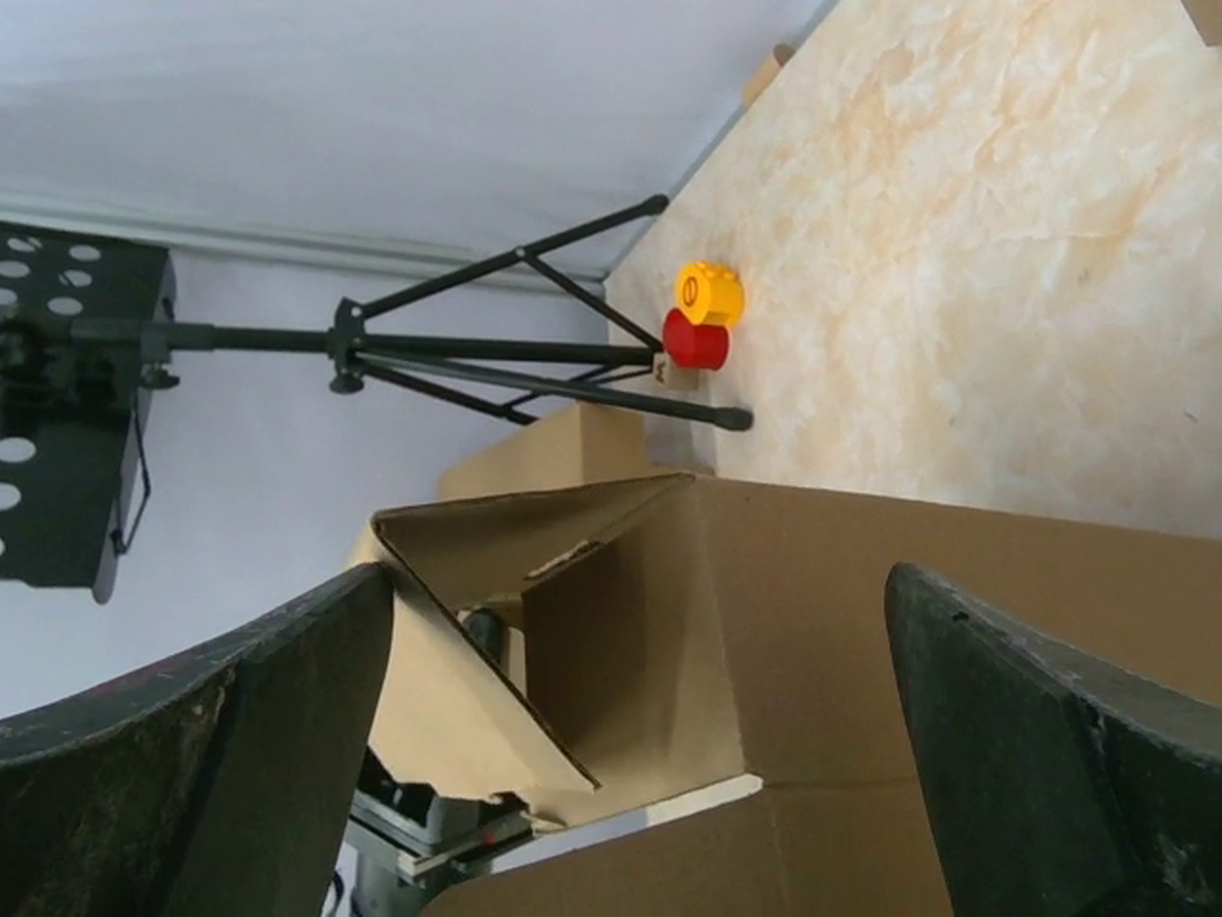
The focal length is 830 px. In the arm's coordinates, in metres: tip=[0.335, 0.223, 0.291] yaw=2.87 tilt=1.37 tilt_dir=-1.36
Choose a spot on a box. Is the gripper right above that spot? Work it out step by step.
Box: at (692, 587)
Where the gripper would land: (787, 581)
Error right in the image ≈ -0.007 m
Error up in the image ≈ -0.001 m
Image right, in the arm's axes = (cos(yaw), sin(yaw)) = (cos(2.87), sin(2.87)) = (-0.963, 0.268)
Image up, in the arm's axes = (-sin(yaw), cos(yaw)) = (-0.268, -0.963)
Move = error right * image right + error up * image up = -0.007 * (-0.963, 0.268) + (-0.001) * (-0.268, -0.963) = (0.007, -0.001) m
Target = tip + move = (0.335, 0.223) + (0.007, -0.001) = (0.342, 0.222) m
Distance to move = sqrt(0.007^2 + (-0.001)^2) = 0.007 m
Lined up (within 0.02 m)? 0.007 < 0.02, so yes
